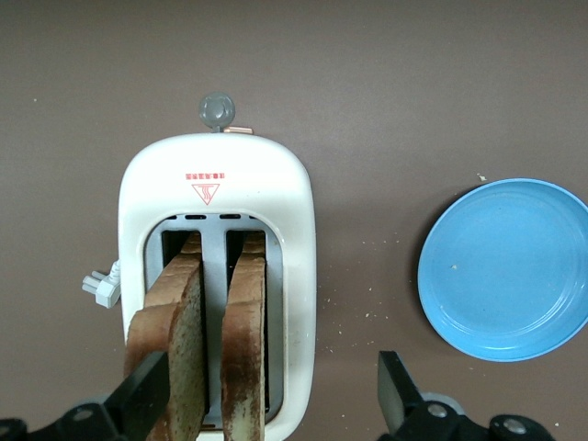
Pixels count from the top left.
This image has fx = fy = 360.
Is the blue plate at [503, 265] within a radius of 75 cm around the gripper fingertips?
=> Yes
Horizontal alignment with the slice at [242, 362] requires moving which way, left or right?
=> Left
